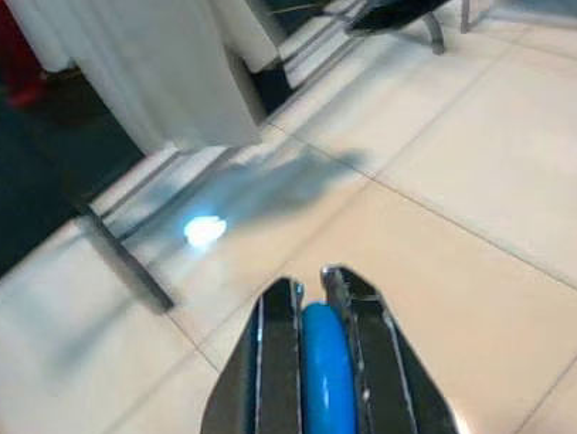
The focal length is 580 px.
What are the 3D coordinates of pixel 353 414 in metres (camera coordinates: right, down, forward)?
(0.008, 0.025, 0.074)

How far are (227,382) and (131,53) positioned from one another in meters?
1.213

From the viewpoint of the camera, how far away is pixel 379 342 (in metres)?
0.084

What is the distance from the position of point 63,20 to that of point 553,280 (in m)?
1.062

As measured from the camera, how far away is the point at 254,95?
1.281 meters

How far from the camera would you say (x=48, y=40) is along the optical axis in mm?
1133

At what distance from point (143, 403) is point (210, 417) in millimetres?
1172

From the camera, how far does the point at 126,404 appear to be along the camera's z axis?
117.7 centimetres

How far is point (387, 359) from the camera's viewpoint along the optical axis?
8.1cm

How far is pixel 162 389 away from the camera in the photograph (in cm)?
117.4

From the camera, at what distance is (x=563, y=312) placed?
1034 mm

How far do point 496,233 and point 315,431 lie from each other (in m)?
1.172

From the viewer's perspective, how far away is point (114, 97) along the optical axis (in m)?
1.226

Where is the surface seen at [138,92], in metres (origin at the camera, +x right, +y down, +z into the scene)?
(-0.332, -0.274, 1.244)
